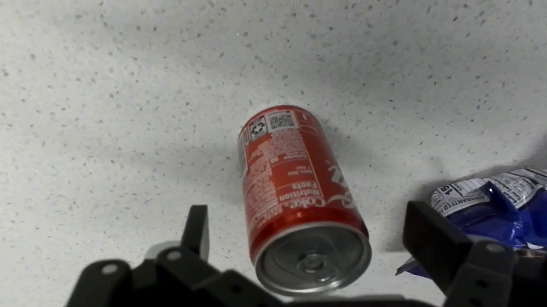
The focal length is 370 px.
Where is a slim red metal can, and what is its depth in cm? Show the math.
Location: (299, 184)
Edge pixels: (245, 220), (346, 182)
Apparent size = sqrt((346 - 245)^2 + (220 - 182)^2) = 108 px
Actual size ≈ 5.2 cm
Distance = focal length * actual size / apparent size = 370 * 5.2 / 108 = 17.8 cm
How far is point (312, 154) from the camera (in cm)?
18.7
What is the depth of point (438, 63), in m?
0.220
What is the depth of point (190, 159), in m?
0.253
